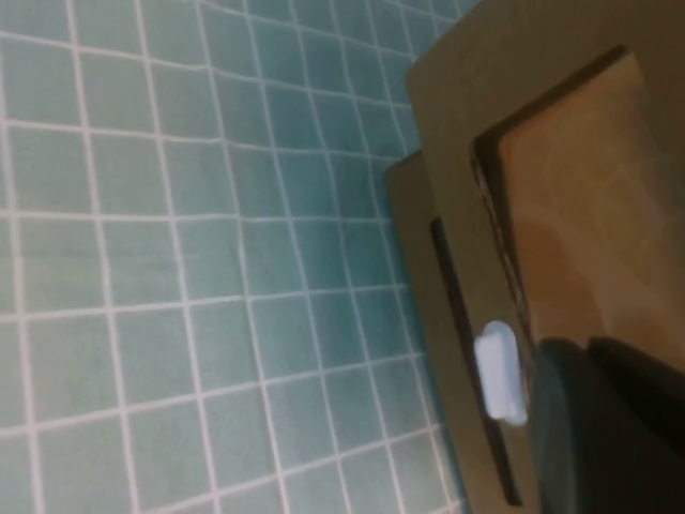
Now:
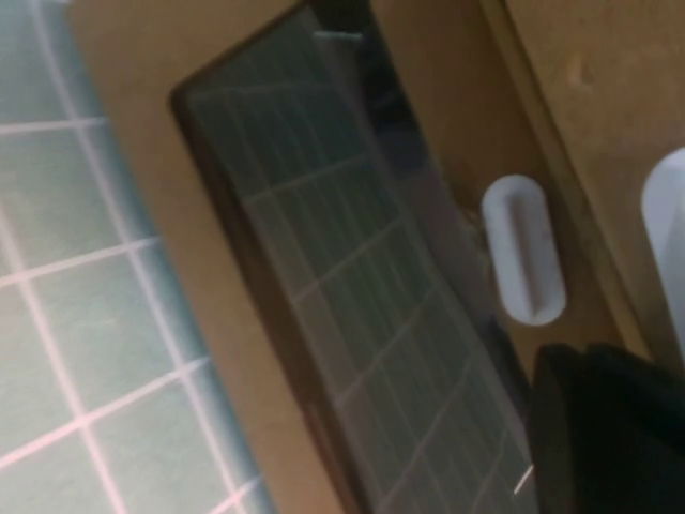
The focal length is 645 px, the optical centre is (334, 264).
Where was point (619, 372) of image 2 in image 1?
on the gripper
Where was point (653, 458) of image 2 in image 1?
on the gripper
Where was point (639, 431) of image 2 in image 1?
on the gripper
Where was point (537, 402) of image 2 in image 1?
on the gripper
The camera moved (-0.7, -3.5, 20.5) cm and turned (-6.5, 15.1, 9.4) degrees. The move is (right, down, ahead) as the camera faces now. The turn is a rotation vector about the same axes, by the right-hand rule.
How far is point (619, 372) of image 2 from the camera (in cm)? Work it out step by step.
Match in image 1: it moves with the camera, so can't triangulate
Depth by eye ≈ 10.0 cm
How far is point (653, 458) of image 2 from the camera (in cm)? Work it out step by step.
Match in image 1: it moves with the camera, so can't triangulate
Depth by eye ≈ 8.0 cm
